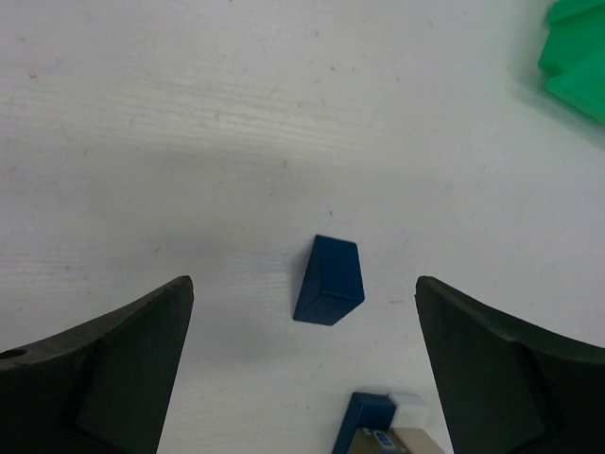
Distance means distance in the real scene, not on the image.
The point at column 560, row 417 and the point at column 114, row 295 are 193mm apart.
The point at column 14, row 248 sits 173mm from the camera.
Along the camera's viewing axis, the point at column 114, row 295 is 192mm out.
